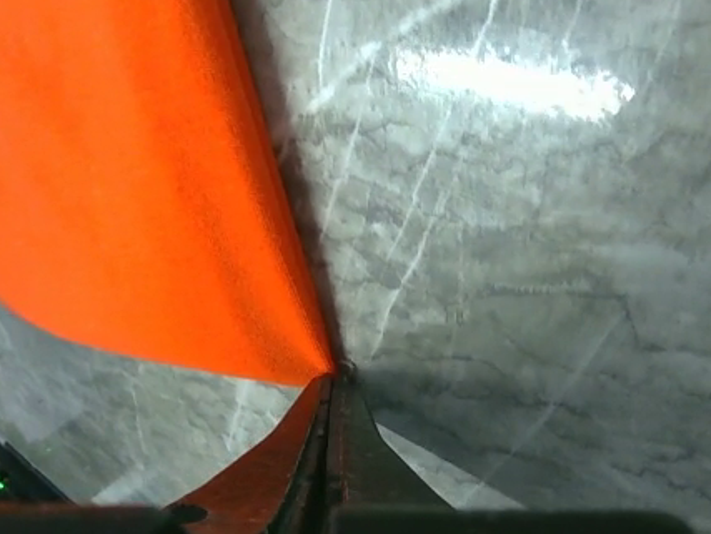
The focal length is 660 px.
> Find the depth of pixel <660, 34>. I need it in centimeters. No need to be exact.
7
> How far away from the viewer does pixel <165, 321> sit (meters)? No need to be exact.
0.17
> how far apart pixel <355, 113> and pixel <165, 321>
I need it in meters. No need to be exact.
0.09
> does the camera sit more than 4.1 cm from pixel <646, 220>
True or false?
true
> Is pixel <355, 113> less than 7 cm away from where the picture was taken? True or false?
false
